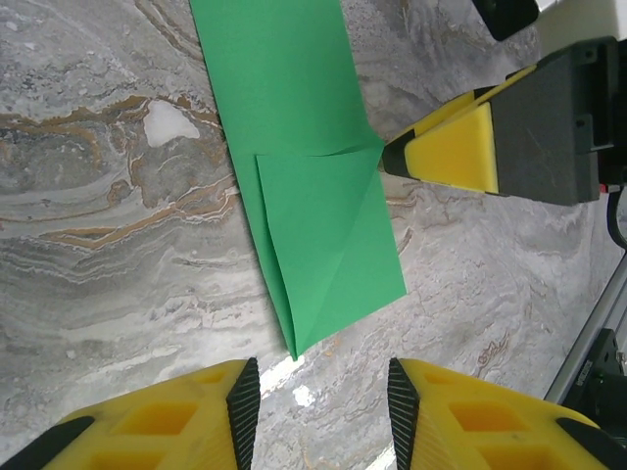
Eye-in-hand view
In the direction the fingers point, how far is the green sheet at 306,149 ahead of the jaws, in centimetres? 12.5 centimetres ahead.
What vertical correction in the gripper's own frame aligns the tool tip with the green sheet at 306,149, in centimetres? Move 2.7 centimetres up.
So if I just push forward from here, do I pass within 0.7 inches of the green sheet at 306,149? no
